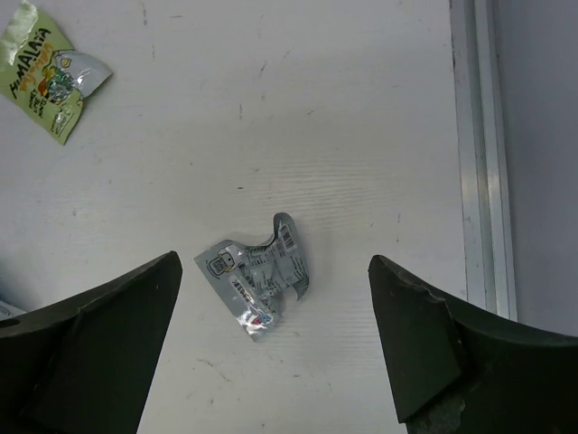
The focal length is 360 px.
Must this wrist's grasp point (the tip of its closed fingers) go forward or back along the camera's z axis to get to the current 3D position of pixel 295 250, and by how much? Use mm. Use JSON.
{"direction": "forward", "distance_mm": 141}

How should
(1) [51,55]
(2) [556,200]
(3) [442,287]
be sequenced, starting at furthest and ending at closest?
(1) [51,55], (3) [442,287], (2) [556,200]

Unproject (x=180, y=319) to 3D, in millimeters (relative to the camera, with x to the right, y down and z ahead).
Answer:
(-100, 89, 324)

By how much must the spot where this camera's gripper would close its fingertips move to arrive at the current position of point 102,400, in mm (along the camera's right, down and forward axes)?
(-41, 28, -61)

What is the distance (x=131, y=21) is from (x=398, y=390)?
0.38 meters

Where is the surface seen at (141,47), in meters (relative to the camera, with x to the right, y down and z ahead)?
(-0.140, -0.165, 0.331)

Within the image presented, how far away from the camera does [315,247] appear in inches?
12.22

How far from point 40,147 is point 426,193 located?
0.37 m

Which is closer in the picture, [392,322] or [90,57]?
[392,322]

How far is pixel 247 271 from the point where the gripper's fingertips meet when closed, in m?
0.17

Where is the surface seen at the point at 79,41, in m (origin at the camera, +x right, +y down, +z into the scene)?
(-0.203, -0.175, 0.339)

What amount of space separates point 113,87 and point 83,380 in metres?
0.33

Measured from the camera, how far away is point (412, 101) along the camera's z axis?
0.992ft

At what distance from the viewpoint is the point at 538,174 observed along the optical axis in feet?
0.88

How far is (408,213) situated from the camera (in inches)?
11.87

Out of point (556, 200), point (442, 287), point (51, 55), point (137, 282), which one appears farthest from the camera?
point (51, 55)

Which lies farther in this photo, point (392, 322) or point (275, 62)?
point (275, 62)

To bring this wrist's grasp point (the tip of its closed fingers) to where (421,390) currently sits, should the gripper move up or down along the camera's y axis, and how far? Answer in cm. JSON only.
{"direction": "down", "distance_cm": 2.8}

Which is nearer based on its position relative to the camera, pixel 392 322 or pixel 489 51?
pixel 392 322

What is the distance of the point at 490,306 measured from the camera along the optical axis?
0.30 meters

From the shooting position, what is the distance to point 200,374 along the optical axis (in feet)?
1.05

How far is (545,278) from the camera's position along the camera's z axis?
0.27m

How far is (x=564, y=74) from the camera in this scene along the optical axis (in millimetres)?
239

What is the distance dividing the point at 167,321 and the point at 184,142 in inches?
8.95

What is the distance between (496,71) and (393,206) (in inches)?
5.80

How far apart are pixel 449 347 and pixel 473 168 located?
10.43 inches

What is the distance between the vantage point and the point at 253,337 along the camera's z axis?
1.033 feet
